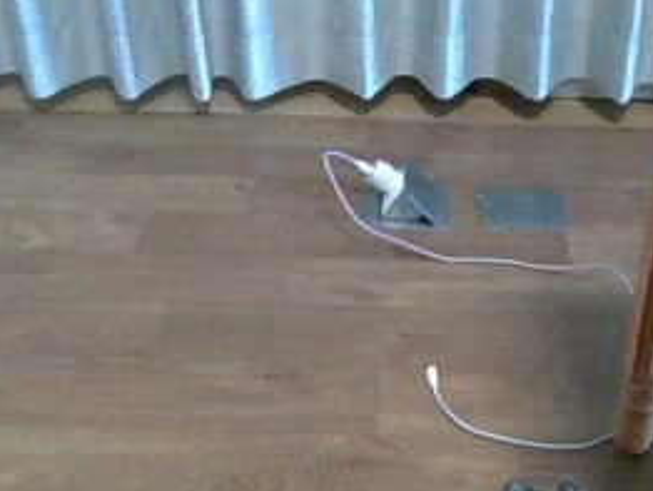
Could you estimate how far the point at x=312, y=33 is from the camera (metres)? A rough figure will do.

1.63 m

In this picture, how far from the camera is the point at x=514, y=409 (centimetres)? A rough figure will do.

97 cm

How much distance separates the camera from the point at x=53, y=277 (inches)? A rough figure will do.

48 in

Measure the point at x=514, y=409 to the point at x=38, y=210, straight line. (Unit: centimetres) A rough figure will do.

73 cm

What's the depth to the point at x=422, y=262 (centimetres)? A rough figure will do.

124 cm

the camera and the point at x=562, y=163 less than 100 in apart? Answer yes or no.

Yes

